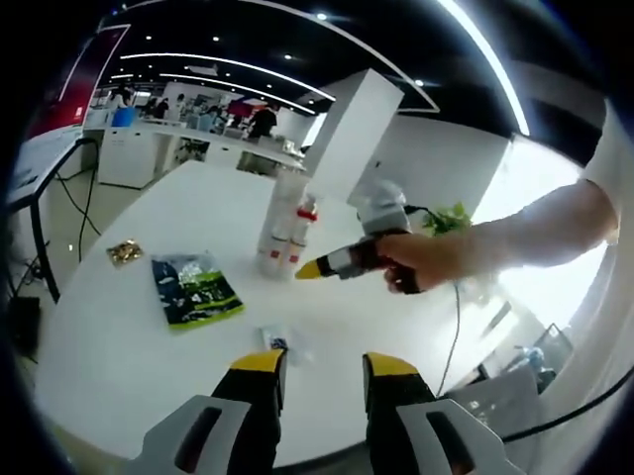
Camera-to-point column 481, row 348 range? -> about 481 mm
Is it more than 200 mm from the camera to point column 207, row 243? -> yes
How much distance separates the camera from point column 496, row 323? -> about 665 mm
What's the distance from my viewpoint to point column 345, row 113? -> about 2238 mm
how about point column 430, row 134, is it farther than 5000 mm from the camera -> no
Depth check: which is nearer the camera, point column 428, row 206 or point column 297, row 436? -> point column 297, row 436
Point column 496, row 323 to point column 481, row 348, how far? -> about 318 mm
